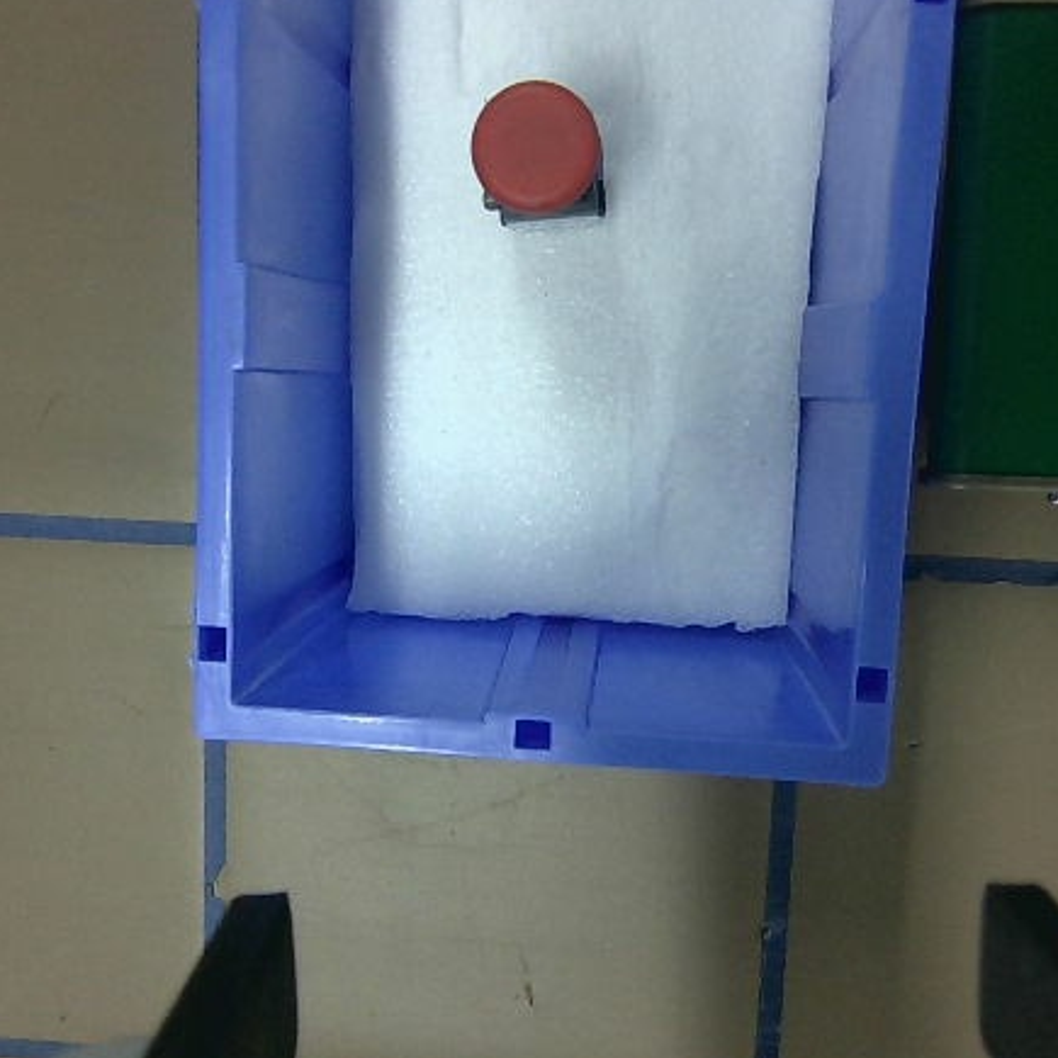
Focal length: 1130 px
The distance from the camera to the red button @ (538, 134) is 33.2 centimeters.
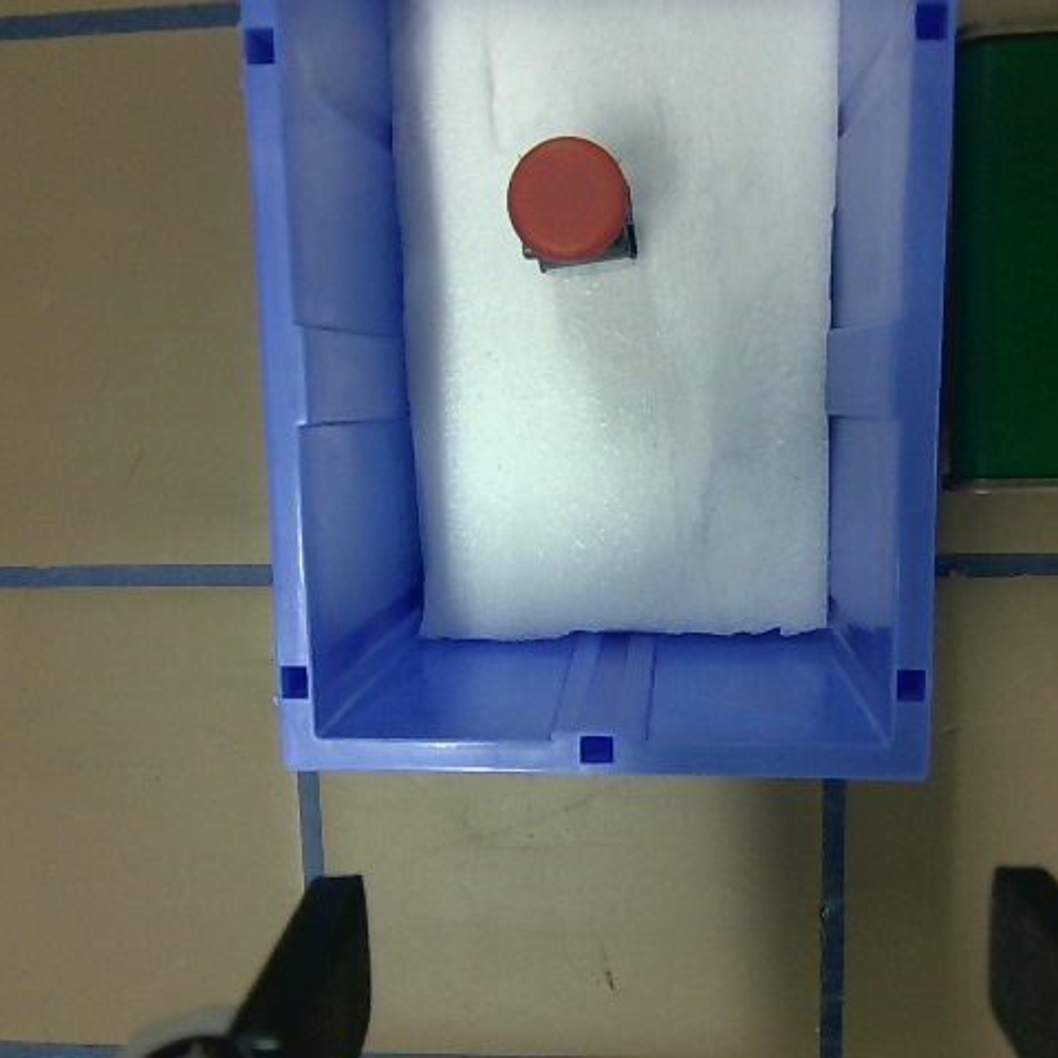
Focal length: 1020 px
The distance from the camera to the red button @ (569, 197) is 32.1 centimeters.
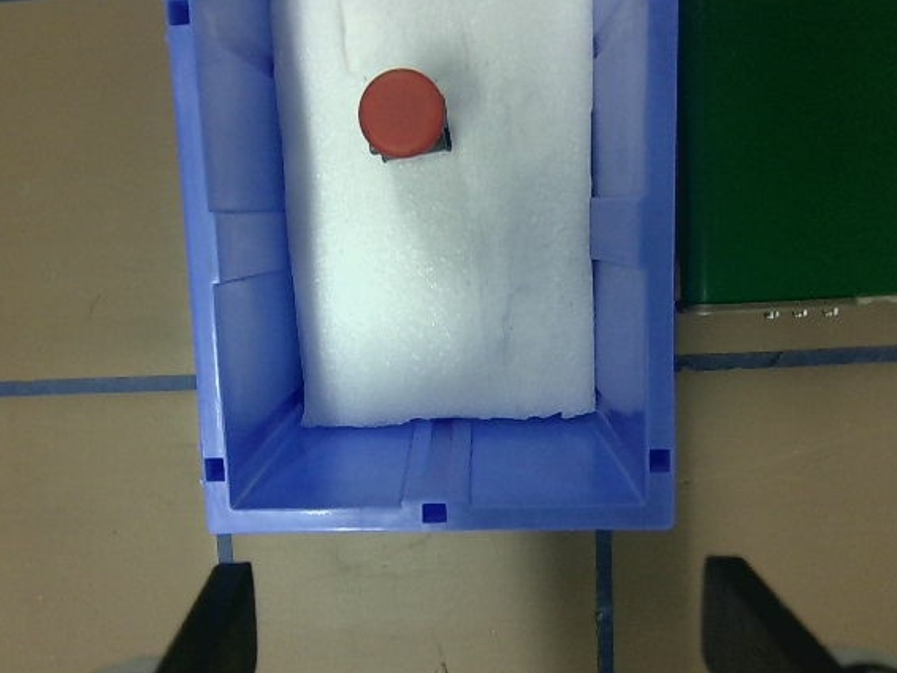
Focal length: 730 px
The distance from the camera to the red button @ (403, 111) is 32.2 centimeters.
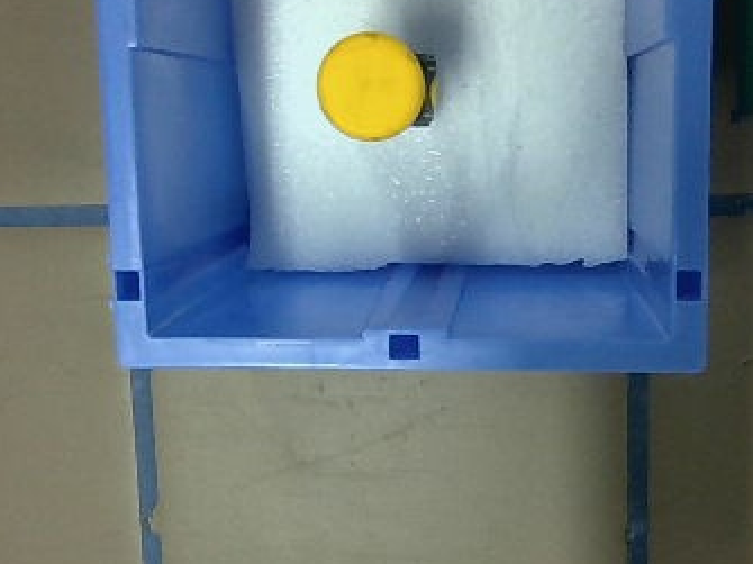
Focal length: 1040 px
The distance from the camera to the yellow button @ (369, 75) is 36.9 centimeters.
